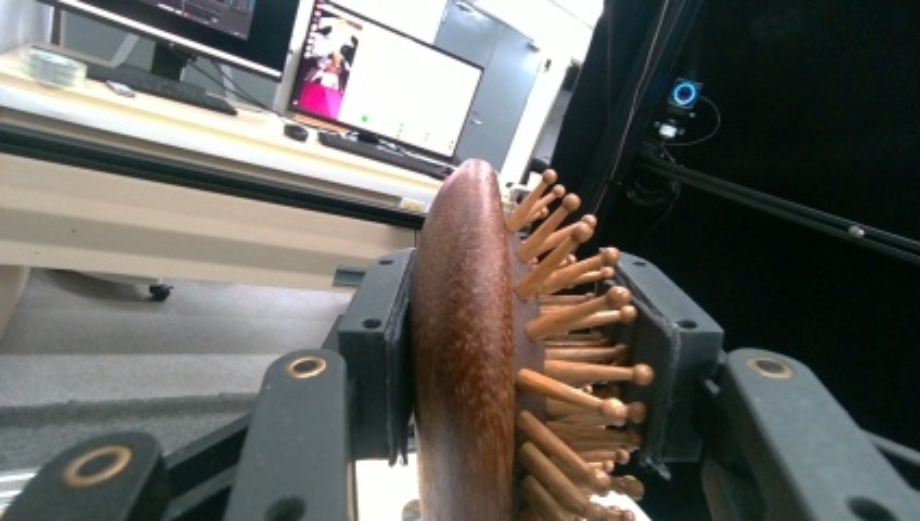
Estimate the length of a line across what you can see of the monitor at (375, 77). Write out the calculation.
True size ≈ 61.1 cm
Endpoints: (302, 54), (470, 107)
Apparent size = sqrt((470 - 302)^2 + (107 - 54)^2) = 176 px
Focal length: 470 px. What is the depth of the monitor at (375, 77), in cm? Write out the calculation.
Depth = focal length * true size / apparent size = 470 * 61.1 / 176 = 163.2 cm
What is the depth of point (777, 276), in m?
1.128
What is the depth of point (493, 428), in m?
0.072
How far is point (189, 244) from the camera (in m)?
1.227
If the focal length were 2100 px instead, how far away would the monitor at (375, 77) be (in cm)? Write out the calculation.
Depth = focal length * true size / apparent size = 2100 * 61.1 / 176 = 729.0 cm
